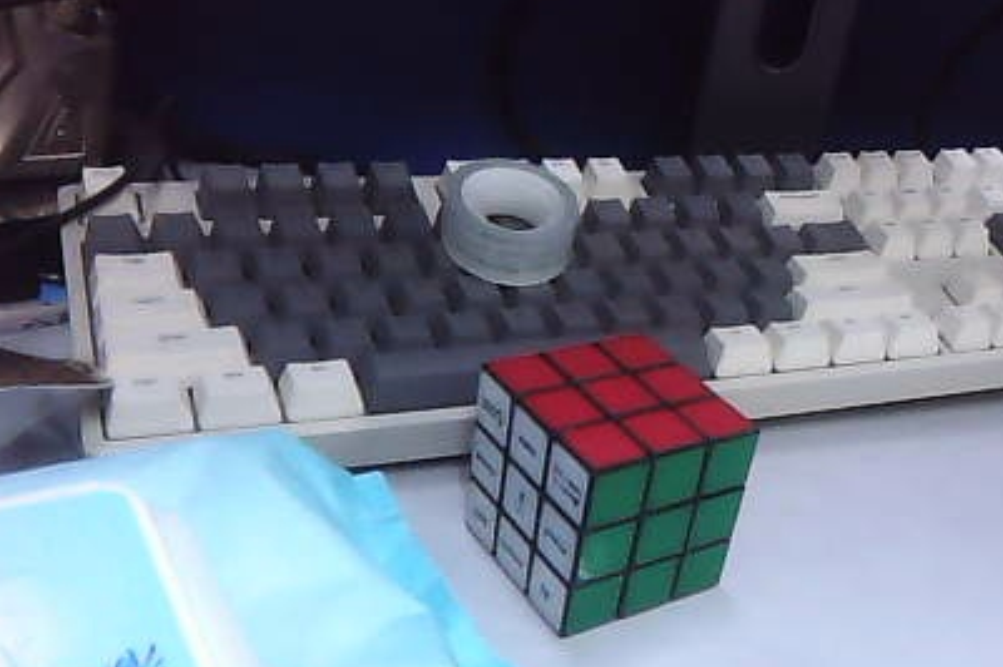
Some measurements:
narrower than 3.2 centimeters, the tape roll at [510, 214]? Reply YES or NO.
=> NO
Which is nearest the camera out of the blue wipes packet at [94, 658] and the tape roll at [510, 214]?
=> blue wipes packet
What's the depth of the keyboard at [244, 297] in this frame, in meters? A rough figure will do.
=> 0.36
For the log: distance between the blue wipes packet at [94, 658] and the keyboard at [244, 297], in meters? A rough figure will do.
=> 0.18
